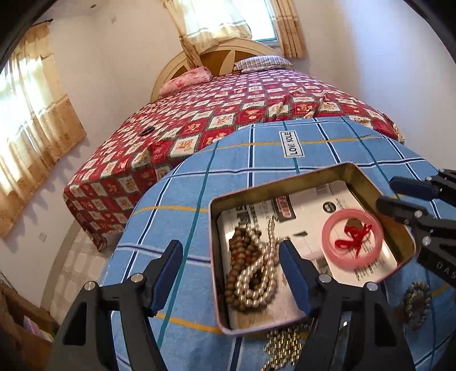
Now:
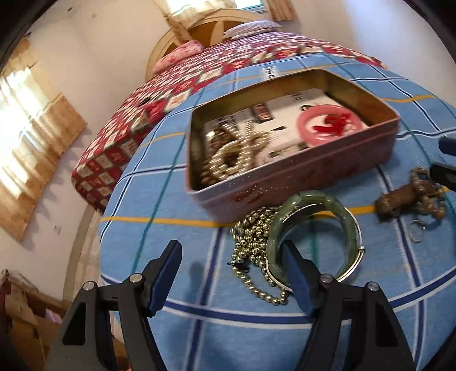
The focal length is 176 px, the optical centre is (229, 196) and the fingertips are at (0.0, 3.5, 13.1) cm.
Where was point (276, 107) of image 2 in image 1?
[298, 201]
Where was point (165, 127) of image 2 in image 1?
[173, 192]
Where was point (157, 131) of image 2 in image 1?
[164, 194]
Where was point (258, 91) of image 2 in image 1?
[284, 183]
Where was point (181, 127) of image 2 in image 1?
[193, 200]
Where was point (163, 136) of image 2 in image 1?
[172, 206]
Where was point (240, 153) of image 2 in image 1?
[263, 272]
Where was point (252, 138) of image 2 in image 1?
[275, 249]
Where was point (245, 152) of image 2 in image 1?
[269, 273]
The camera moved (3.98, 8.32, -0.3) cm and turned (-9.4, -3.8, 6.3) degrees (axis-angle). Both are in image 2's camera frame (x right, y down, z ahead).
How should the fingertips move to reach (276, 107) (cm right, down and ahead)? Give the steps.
In image 1: (298, 201)
Lens distortion: too large to triangulate
Estimated depth ≈ 21.2 cm
Right of the camera ≈ 6.3 cm
Down from the camera ≈ -12.2 cm
Offset = (right, down, depth) − fingertips = (6.3, -12.2, 21.2) − (0.0, 3.5, 13.1) = (6.3, -15.7, 8.1) cm
Would closing now pinch that exact spot? no
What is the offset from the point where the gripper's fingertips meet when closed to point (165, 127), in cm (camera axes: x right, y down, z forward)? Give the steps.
In image 1: (173, 192)
Lens distortion: too large to triangulate
Estimated depth ≈ 29.4 cm
Right of the camera ≈ -12.0 cm
Down from the camera ≈ -12.8 cm
Offset = (right, down, depth) − fingertips = (-12.0, -12.8, 29.4) − (0.0, 3.5, 13.1) = (-12.0, -16.3, 16.3) cm
Would closing now pinch that exact spot? no
